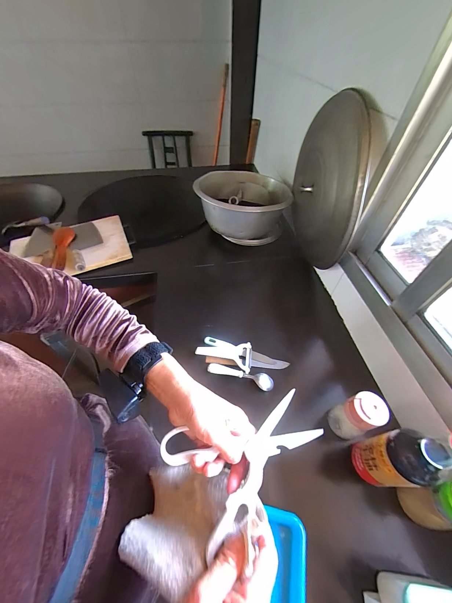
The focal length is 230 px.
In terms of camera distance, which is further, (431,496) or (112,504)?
(431,496)

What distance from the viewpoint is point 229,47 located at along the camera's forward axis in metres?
1.569

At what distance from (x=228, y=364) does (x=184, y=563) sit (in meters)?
0.345

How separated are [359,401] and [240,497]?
25.9 centimetres

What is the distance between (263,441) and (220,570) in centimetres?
11.4

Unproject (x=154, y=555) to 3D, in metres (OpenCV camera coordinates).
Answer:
(-0.072, 0.256, 0.232)

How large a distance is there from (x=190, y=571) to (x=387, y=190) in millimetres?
697

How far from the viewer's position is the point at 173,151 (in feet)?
5.580

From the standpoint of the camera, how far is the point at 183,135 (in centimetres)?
163.8

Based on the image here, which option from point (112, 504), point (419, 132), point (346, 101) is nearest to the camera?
point (112, 504)

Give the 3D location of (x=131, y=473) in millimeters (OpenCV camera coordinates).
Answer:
(-123, 223, 300)

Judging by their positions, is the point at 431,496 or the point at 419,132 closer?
the point at 431,496

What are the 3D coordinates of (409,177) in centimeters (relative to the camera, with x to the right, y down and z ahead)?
(38.6, -26.1, 48.4)

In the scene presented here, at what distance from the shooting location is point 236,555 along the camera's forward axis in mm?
209

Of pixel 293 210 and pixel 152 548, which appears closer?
pixel 152 548

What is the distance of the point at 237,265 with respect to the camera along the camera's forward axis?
841 mm

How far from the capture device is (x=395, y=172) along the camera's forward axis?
47.3 centimetres

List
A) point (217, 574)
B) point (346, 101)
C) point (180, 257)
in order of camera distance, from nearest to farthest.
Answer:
point (217, 574), point (346, 101), point (180, 257)

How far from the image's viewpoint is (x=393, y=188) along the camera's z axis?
505 mm

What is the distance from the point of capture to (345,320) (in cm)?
64.4

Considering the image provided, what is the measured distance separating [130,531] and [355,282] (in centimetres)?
66.2

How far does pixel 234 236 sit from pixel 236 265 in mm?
104

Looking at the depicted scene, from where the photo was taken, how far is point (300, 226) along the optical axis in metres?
0.855
